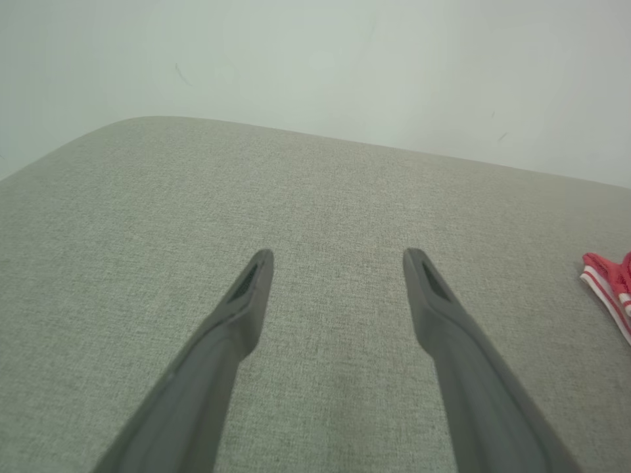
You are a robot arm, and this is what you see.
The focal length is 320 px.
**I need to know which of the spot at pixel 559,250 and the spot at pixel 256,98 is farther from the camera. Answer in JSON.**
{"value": "spot at pixel 256,98"}

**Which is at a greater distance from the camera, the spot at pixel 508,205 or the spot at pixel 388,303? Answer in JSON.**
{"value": "spot at pixel 508,205"}

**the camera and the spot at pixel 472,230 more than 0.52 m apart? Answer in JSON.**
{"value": false}

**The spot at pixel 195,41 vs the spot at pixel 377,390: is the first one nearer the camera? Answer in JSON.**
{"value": false}

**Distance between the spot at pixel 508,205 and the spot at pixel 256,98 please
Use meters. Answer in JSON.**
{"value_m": 0.462}

